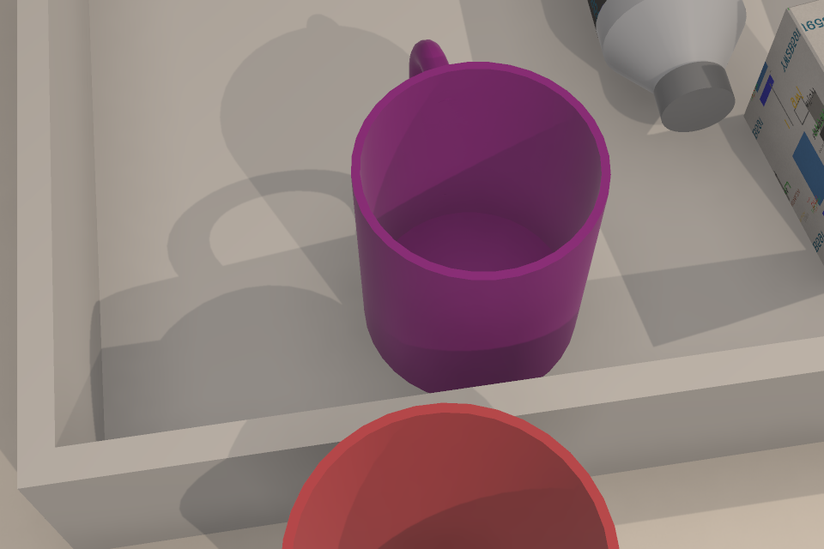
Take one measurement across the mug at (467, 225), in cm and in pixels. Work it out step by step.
Real span ≈ 8.1 cm
Edges: (353, 197), (591, 257)
Apparent span = √((591 − 353)² + (257 − 197)²) = 245 px
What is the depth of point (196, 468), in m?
0.387
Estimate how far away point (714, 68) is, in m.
0.487
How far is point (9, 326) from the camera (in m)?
0.488
